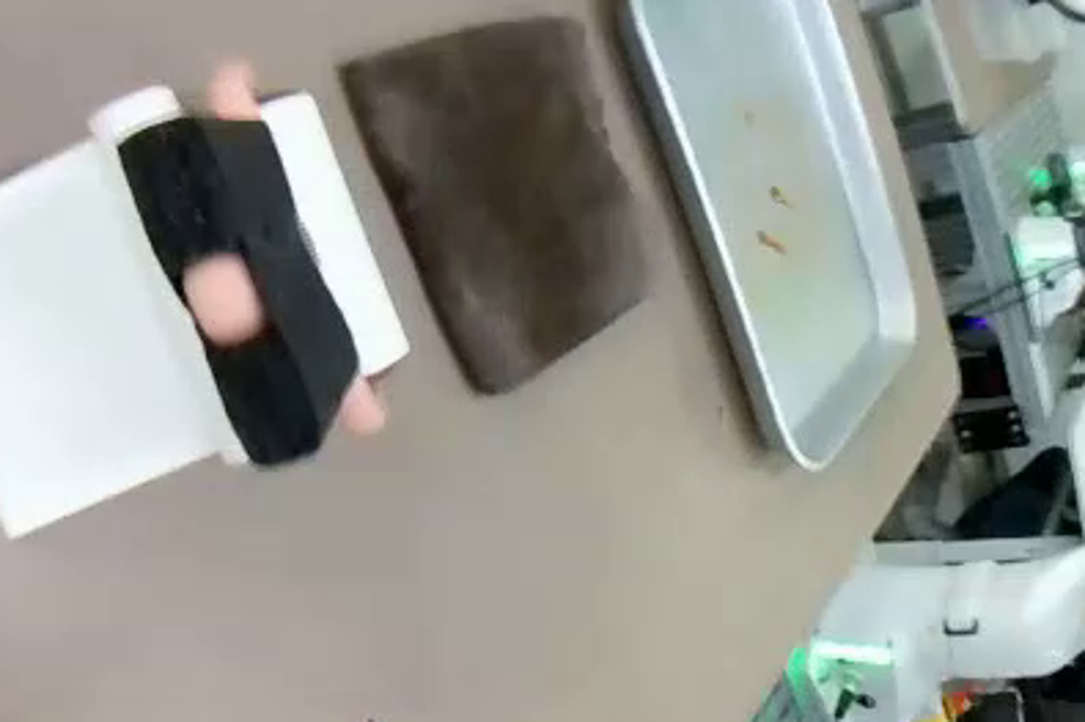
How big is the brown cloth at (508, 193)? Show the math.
Actual size ≈ 16.8 cm
Endpoints: (455, 34), (562, 354)
Size in the image = √((562 - 455)² + (354 - 34)²) = 337 px
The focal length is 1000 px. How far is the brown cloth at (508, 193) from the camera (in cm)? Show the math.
Depth = focal length · actual size / size in the image = 1000 · 16.8 / 337 = 49.9 cm
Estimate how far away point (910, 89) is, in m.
2.463
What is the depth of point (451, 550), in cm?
44.0
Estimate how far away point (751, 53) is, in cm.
70.2
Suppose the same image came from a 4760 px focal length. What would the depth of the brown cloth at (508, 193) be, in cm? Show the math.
Depth = focal length · actual size / size in the image = 4760 · 16.8 / 337 = 237.3 cm
